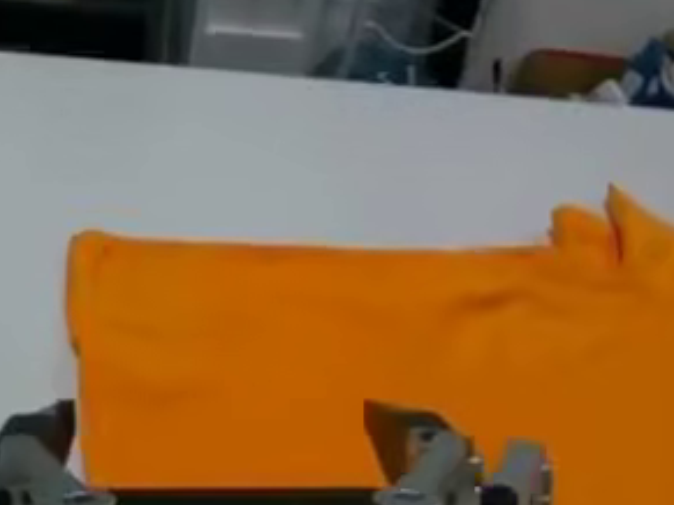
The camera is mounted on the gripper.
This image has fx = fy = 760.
**Question:** Camera-to-point (1, 5) range?
**Answer:** Approx. 1.59 m.

**Question:** how far past point (193, 406) is point (341, 286), depth-wise
**Answer:** Approx. 0.11 m.

**Question:** From point (420, 5), how far is point (193, 406)?
**Answer:** Approx. 2.06 m.

**Question:** Camera-wise, point (165, 49) or point (114, 313), which is closer?
**Answer:** Point (114, 313).

**Question:** Distance of point (1, 8) from the lens?
**Answer:** Approx. 1.60 m.

**Question:** How distant is point (1, 5) from point (114, 313)?
**Answer:** Approx. 1.48 m.

**Question:** Depth estimate for point (420, 5), please.
**Answer:** Approx. 2.24 m.

**Question:** distance point (341, 286) and point (165, 49)
**Answer:** Approx. 1.49 m.

